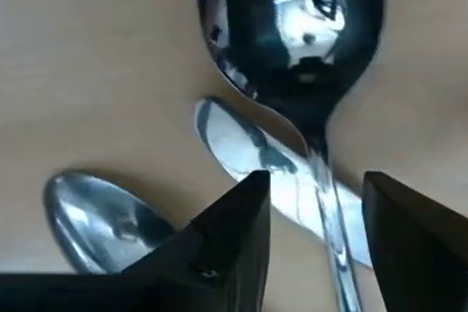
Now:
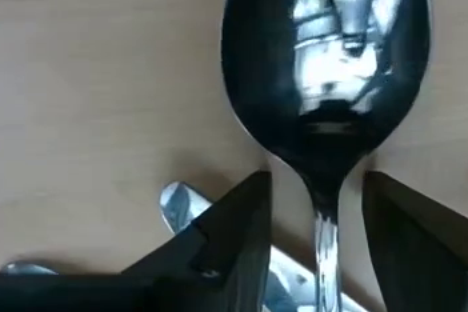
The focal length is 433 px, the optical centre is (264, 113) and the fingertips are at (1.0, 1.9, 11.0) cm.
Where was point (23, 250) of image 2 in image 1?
[69, 162]
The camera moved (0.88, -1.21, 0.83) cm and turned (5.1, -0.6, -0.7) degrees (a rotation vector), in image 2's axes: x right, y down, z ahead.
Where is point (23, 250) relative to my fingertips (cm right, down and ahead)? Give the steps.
Same point in image 1: (69, 162)
Lens distortion: small
With the camera's turn undone = (69, 162) rotated by (-5.1, 0.6, 0.7) degrees = (71, 199)
Parallax in y = 199 - 250 = -51 px
Pixels from centre = 199 - 113 = 86 px
Depth = (focal length × move down - pixels from centre × move ahead) / parallax = (433 × (-1.21) - 86 × 0.83) / (-51) = (-523.93 - 71.38) / (-51) = -595.31 / (-51) = 11.7 cm
Right of the camera = (x - centre x) × depth / focal length = (23 - 264) × 11.7 / 433 = -6.5 cm
Down from the camera = (y - centre y) × depth / focal length = (250 - 113) × 11.7 / 433 = 3.7 cm
Offset = (right, down, depth) - fingertips = (-6.5, 3.7, 11.7) - (1.0, 1.9, 11.0) = (-7.5, 1.8, 0.7) cm
Between the fingers? no
